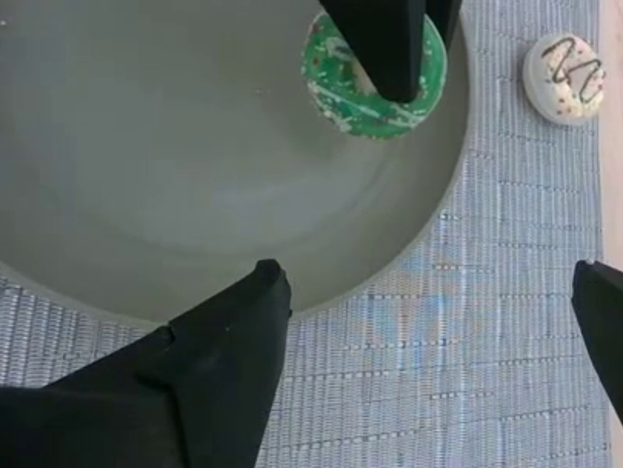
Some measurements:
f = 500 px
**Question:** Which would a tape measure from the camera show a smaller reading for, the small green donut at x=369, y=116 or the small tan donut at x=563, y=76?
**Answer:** The small green donut

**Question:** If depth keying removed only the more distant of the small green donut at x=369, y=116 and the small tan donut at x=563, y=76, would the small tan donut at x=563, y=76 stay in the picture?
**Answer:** No

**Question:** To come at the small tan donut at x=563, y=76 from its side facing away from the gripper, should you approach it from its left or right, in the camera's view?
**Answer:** Right

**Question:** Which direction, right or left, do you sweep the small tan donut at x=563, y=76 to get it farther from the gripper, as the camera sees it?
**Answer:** Right

